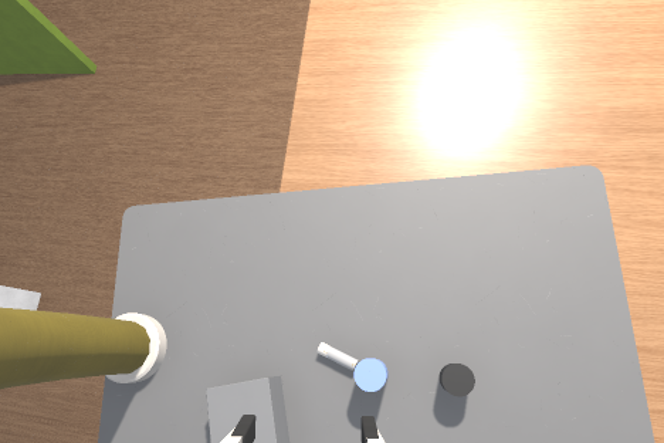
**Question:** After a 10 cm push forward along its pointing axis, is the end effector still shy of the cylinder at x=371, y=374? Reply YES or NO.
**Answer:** YES

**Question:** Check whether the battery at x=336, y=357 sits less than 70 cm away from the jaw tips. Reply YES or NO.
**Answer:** YES

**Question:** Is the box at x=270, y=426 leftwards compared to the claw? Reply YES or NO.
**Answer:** YES

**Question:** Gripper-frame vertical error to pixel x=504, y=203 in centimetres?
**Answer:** up 13.2

